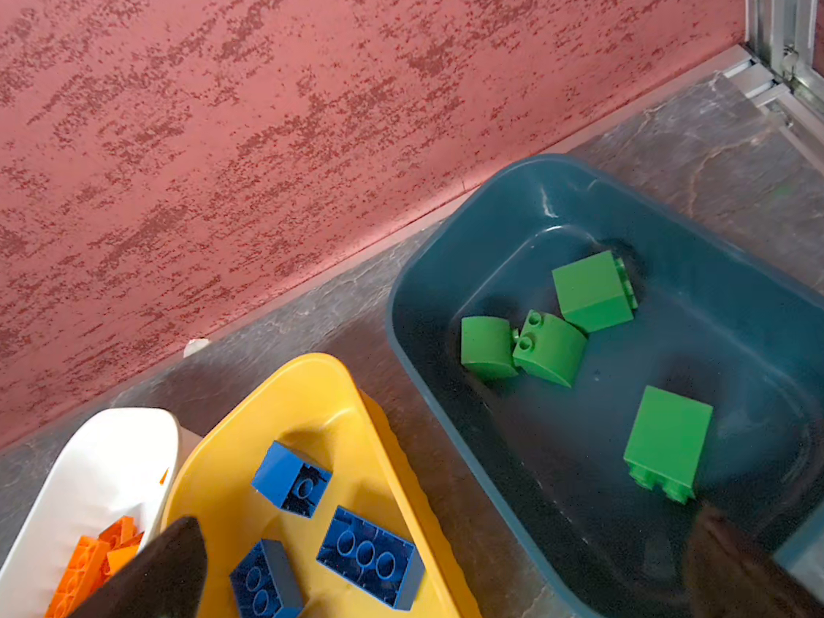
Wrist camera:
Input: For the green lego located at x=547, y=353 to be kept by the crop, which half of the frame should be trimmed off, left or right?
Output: Left.
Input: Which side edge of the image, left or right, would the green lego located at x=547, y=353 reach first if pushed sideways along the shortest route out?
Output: Right.
